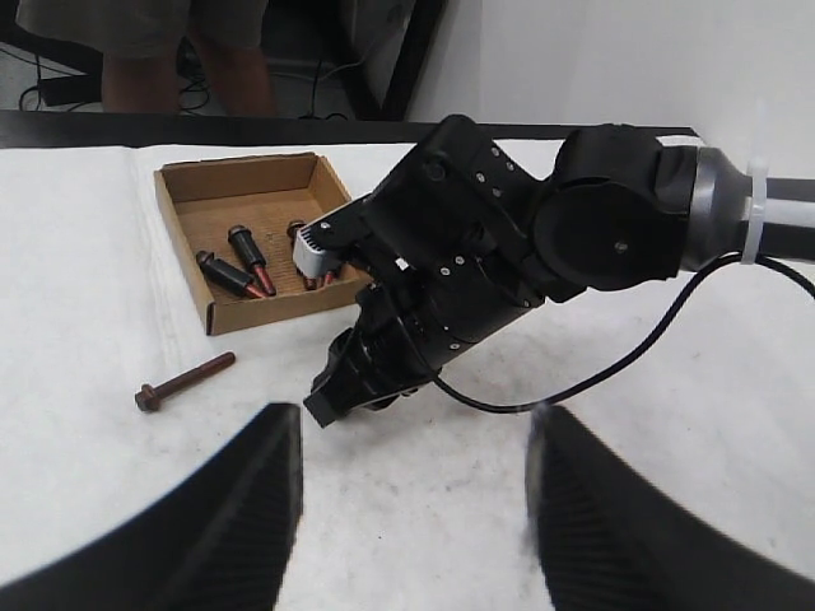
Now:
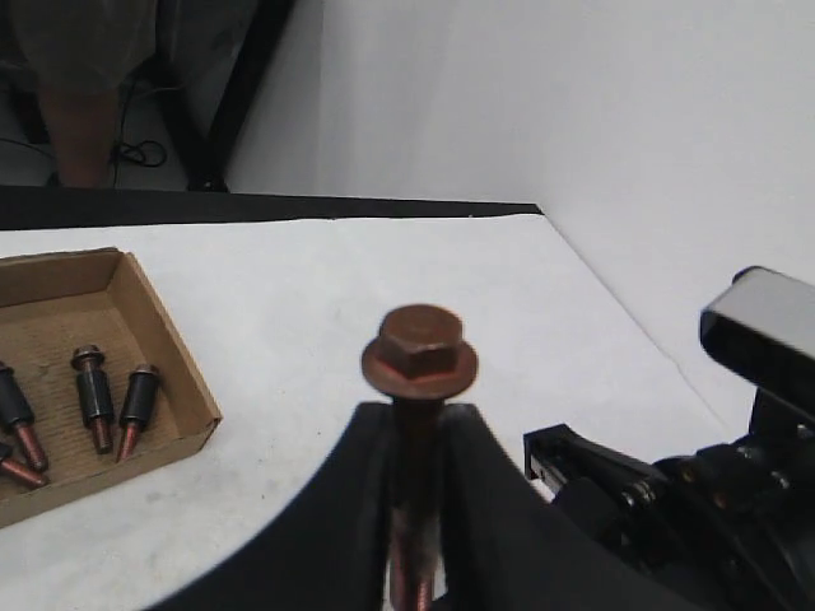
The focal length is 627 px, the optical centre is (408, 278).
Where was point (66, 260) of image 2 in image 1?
[281, 160]
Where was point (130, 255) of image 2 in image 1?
[323, 158]
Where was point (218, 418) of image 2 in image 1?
hidden
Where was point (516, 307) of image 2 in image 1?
hidden
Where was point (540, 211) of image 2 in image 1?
[694, 133]
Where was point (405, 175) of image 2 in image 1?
[561, 115]
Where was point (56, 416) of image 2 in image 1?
[279, 266]
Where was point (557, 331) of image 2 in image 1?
hidden
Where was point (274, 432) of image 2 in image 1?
hidden
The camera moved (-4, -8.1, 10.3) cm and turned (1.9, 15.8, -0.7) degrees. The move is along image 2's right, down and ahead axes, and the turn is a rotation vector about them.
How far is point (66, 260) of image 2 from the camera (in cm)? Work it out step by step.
Same point in image 1: (281, 160)
Lens distortion: small
Without the rotation = (281, 160) rotated by (-1.9, -15.8, 0.7) degrees = (88, 168)
Shift in y = 168 − 260 = -92 px
Pixels from centre = 168 − 278 = -110 px
Depth = (focal length × move down − pixels from centre × move ahead) ÷ shift = (627 × (-8.1) − (-110) × 10.3) ÷ (-92) = (-5078.7 − (-1133)) ÷ (-92) = -3945.7 ÷ (-92) = 42.9 cm
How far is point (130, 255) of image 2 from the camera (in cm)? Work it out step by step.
Same point in image 1: (323, 158)
Lens distortion: small
Without the rotation = (323, 158) rotated by (-1.9, -15.8, 0.7) degrees = (138, 169)
Shift in y = 169 − 255 = -86 px
Pixels from centre = 169 − 278 = -109 px
Depth = (focal length × move down − pixels from centre × move ahead) ÷ shift = (627 × (-8.1) − (-109) × 10.3) ÷ (-86) = (-5078.7 − (-1122.7)) ÷ (-86) = -3956 ÷ (-86) = 46.0 cm
